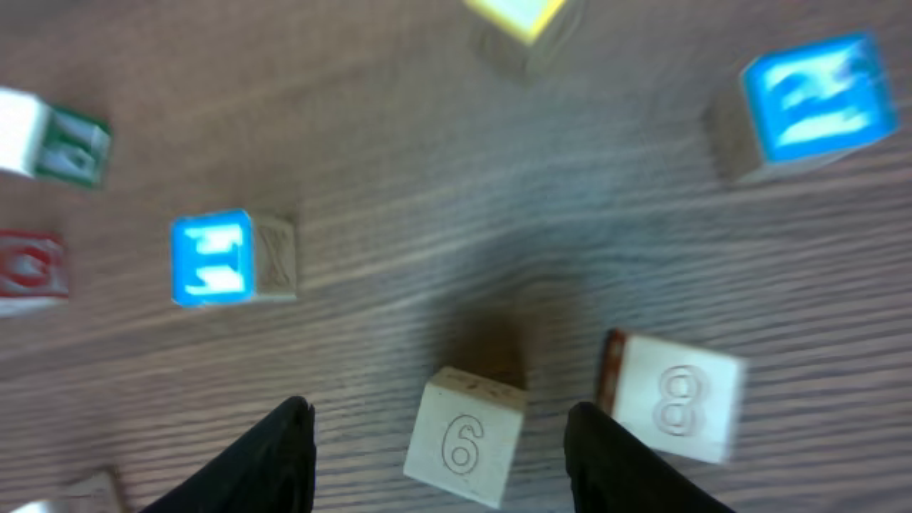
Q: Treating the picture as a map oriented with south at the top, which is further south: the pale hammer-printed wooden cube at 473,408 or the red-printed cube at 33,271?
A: The red-printed cube.
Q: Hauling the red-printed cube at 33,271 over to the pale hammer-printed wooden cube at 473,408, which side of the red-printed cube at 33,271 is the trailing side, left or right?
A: Left.
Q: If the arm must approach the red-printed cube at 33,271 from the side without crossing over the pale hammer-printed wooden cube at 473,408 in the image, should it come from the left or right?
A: Left.
